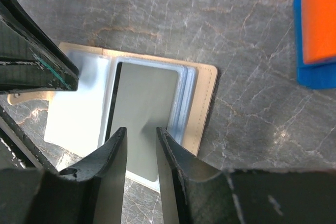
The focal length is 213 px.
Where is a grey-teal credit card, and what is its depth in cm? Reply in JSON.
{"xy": [144, 96], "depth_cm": 16.3}
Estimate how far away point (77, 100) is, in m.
0.199
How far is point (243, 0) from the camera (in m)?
0.138
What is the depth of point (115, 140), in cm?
11.3
